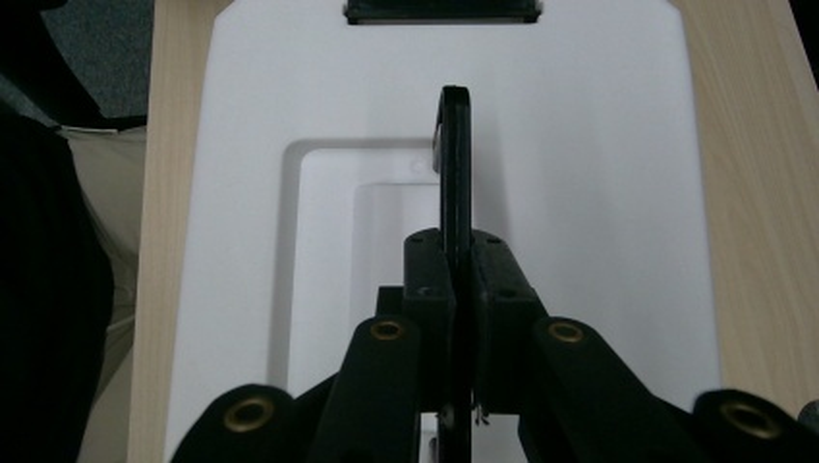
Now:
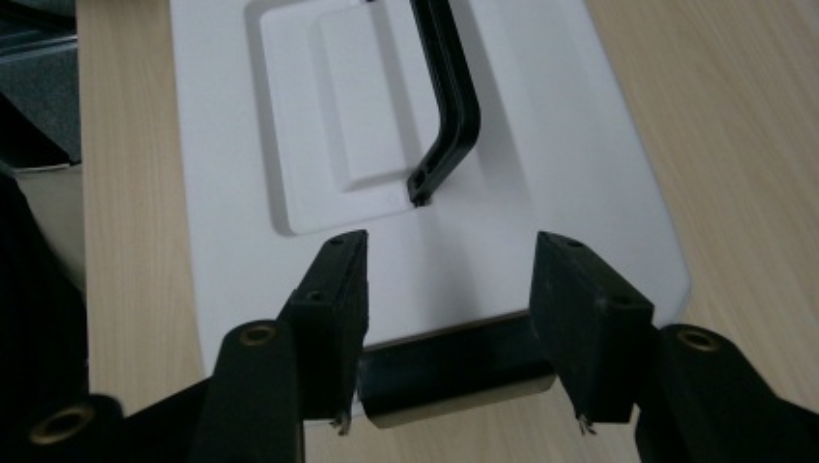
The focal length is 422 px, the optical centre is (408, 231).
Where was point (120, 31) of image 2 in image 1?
[200, 21]
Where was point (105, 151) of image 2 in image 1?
[172, 135]
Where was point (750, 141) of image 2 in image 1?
[749, 232]
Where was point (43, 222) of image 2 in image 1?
[89, 185]
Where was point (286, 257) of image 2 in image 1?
hidden
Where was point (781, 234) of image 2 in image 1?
[760, 317]
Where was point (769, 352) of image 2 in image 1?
hidden
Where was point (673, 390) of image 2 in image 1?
on the gripper
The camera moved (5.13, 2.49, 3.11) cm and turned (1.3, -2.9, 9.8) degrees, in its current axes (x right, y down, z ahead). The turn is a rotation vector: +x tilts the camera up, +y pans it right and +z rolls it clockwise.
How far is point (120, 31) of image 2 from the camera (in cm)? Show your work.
Match in image 1: (200, 21)
Lens distortion: small
Without the rotation = (200, 21) rotated by (-1.3, 2.9, -9.8) degrees = (197, 73)
Shift in x = 197 − 120 = 77 px
Pixels from centre = 197 − 408 = -211 px
Depth = (focal length × move right − pixels from centre × move ahead) ÷ shift = (422 × 5.13 − (-211) × 3.11) ÷ 77 = (2164.86 − (-656.21)) ÷ 77 = 2821.07 ÷ 77 = 36.6 cm
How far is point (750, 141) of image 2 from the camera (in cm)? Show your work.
Match in image 1: (749, 232)
Lens distortion: small
Without the rotation = (749, 232) rotated by (-1.3, 2.9, -9.8) degrees = (781, 179)
Shift in y = 179 − 141 = 38 px
Pixels from centre = 179 − 231 = -52 px
Depth = (focal length × move down − pixels from centre × move ahead) ÷ shift = (422 × 2.49 − (-52) × 3.11) ÷ 38 = (1050.78 − (-161.72)) ÷ 38 = 1212.5 ÷ 38 = 31.9 cm
